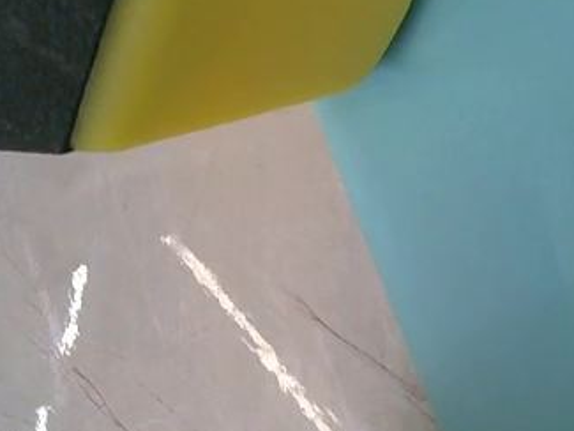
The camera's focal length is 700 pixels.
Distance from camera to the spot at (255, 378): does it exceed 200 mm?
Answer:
No
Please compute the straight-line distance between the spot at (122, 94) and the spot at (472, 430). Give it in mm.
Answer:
63
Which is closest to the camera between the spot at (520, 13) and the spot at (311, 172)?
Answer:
spot at (520, 13)
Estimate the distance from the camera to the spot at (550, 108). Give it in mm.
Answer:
78
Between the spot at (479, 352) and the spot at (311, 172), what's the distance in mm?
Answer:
36
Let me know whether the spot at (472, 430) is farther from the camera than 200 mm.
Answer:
No
